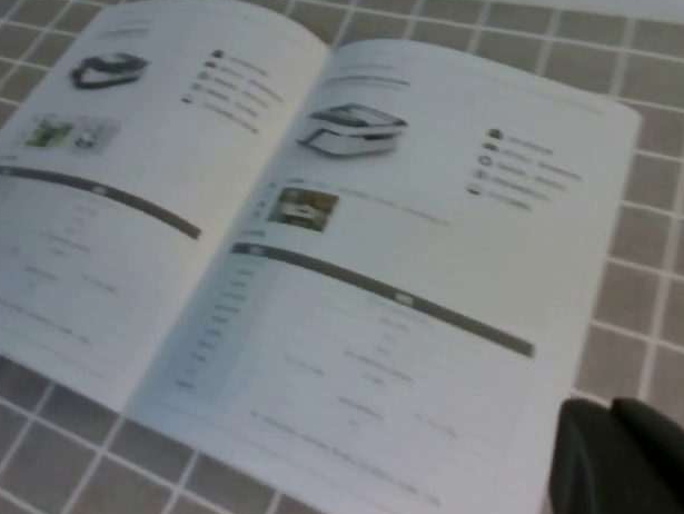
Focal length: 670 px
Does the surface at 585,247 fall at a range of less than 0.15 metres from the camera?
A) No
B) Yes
A)
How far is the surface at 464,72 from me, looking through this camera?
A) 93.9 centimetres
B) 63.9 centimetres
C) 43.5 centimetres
C)
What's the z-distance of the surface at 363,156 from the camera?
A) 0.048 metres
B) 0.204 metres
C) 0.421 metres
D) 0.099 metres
C)
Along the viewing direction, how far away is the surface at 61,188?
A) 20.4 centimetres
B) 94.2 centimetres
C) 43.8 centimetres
C)
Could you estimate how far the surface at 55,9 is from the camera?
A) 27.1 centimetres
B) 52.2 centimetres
B)
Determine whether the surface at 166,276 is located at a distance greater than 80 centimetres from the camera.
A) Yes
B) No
B)
